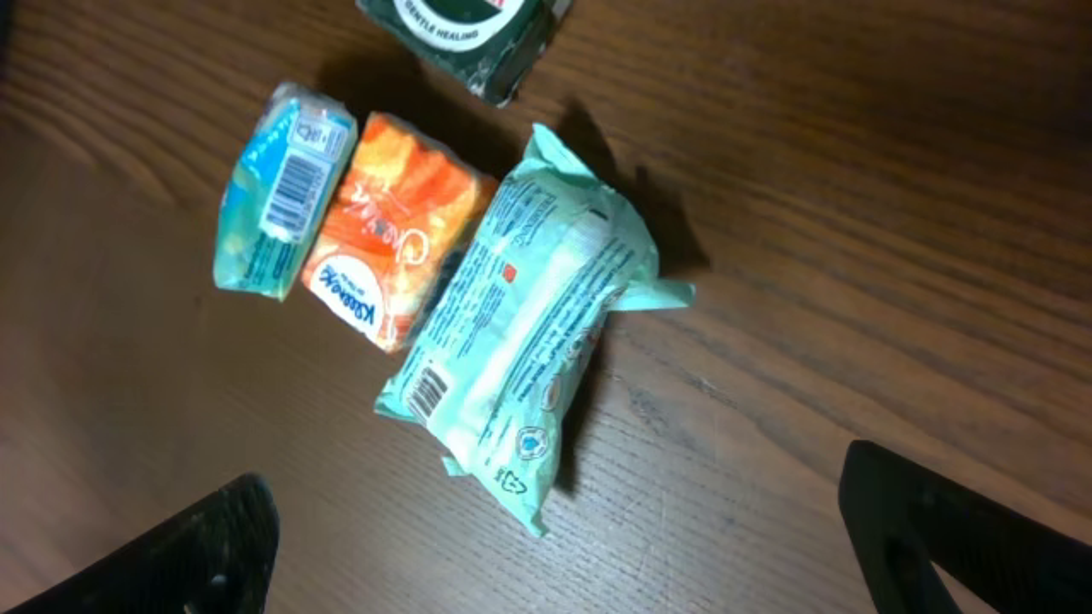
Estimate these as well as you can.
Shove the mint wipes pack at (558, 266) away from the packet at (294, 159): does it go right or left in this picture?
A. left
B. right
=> B.
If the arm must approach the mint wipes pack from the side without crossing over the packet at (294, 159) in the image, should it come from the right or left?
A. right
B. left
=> A.
